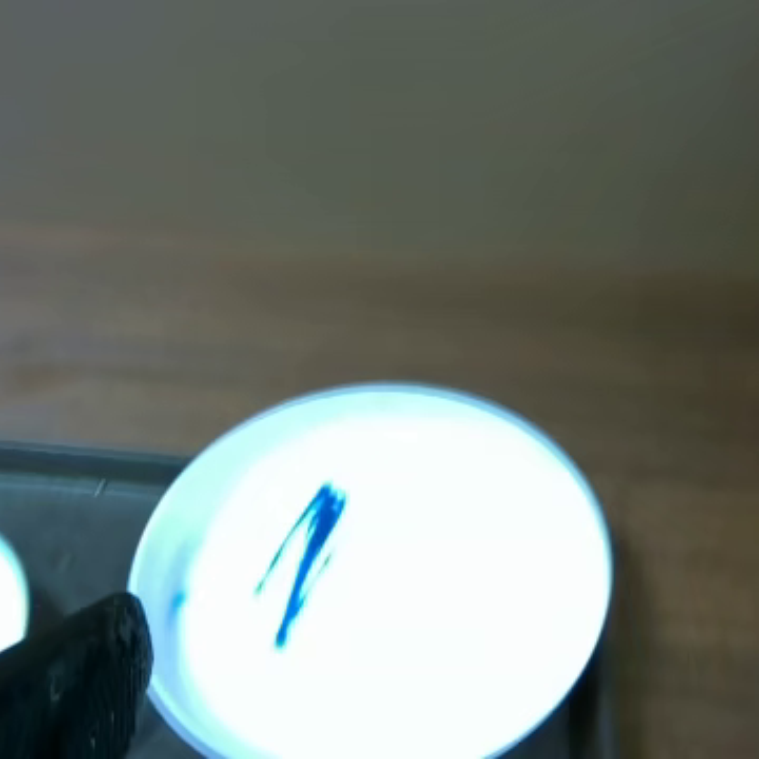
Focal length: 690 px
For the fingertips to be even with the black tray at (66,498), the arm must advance 198 mm.
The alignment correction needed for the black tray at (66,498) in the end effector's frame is 199 mm to the left and 117 mm down.
